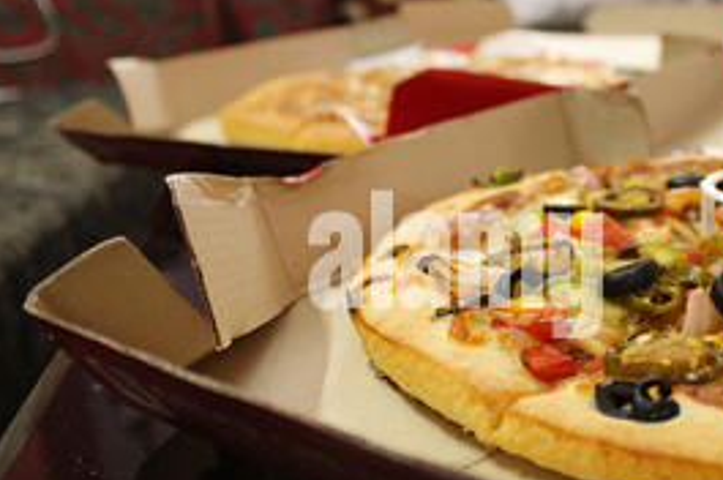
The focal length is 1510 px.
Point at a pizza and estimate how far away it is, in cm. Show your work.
Pixel: (369, 99)
Edge pixels: (222, 124), (615, 72)
Size in the image = sqrt((615 - 222)^2 + (124 - 72)^2) = 396 px
Real size: about 24.0 cm
Depth = focal length * real size / size in the image = 1510 * 24.0 / 396 = 91.5 cm
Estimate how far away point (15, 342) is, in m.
0.822
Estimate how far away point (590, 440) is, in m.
0.485
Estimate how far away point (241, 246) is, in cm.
59.9
